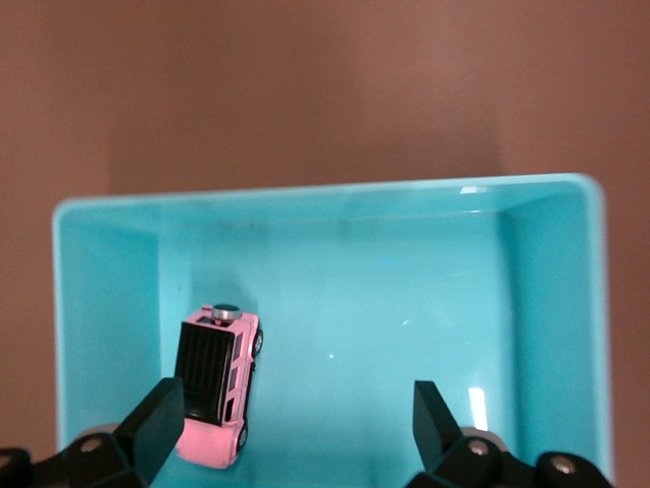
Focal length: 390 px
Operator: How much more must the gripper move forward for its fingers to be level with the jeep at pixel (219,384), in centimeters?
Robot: Roughly 10.3 centimeters.
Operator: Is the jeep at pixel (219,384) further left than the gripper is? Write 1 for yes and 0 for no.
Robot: 1
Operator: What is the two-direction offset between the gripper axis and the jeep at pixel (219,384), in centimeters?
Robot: 6.3 centimeters left / 4.9 centimeters down.
